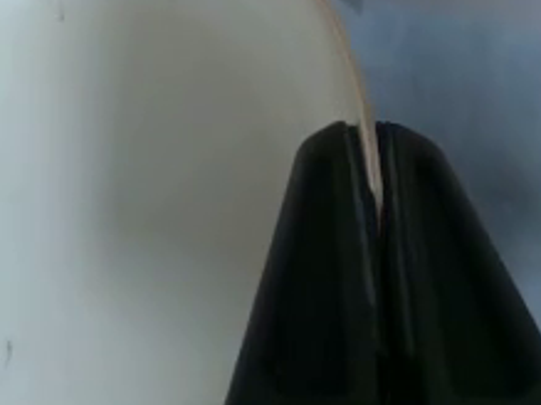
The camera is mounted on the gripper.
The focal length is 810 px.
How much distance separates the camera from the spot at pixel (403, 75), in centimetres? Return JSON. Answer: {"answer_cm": 92.1}
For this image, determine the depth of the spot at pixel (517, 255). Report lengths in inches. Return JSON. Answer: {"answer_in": 35.4}
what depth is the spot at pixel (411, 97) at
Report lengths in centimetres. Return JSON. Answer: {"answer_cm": 92.1}
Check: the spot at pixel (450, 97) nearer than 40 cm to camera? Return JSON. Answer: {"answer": false}
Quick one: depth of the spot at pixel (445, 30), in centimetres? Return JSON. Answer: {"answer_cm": 89.5}
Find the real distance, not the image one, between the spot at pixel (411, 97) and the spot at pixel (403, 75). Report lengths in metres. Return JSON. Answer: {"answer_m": 0.027}
